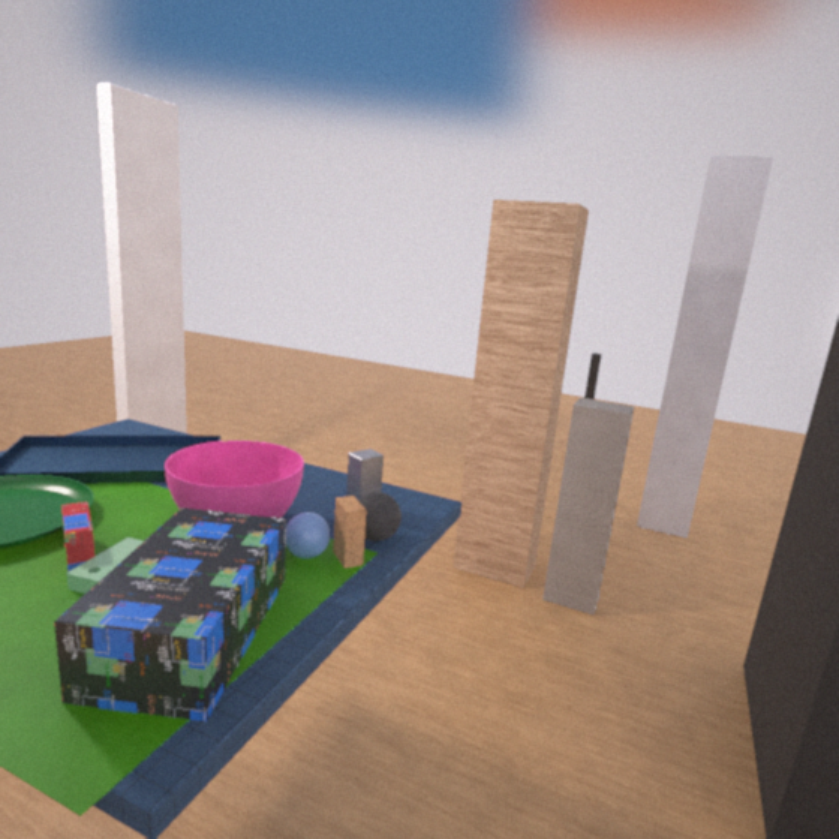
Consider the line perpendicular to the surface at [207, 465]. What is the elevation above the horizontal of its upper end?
about 15°

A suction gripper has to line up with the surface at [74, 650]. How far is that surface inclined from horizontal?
about 90°

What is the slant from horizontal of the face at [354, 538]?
about 90°

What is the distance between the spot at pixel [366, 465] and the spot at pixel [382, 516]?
about 4in

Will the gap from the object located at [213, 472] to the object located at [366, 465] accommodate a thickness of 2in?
yes

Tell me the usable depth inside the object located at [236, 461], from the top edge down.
about 4in

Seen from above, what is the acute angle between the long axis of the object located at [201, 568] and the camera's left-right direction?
about 86°

